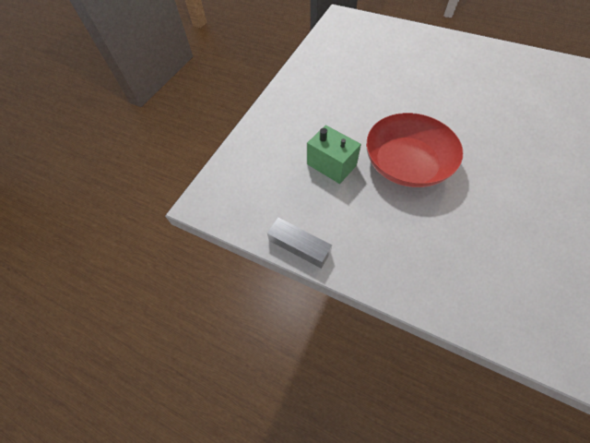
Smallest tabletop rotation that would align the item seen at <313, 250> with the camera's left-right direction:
31 degrees
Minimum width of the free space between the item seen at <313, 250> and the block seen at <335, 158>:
11.1 cm
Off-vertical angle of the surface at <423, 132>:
45 degrees
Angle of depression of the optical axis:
60 degrees
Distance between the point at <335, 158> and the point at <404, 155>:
13.4 cm
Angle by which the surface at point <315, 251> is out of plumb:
89 degrees
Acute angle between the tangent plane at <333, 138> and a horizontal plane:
0 degrees
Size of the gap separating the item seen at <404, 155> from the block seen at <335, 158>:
1.0 cm
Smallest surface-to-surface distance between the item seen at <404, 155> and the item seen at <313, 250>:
13.7 cm
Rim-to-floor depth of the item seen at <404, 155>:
3.3 cm
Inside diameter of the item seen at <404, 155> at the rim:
14.3 cm
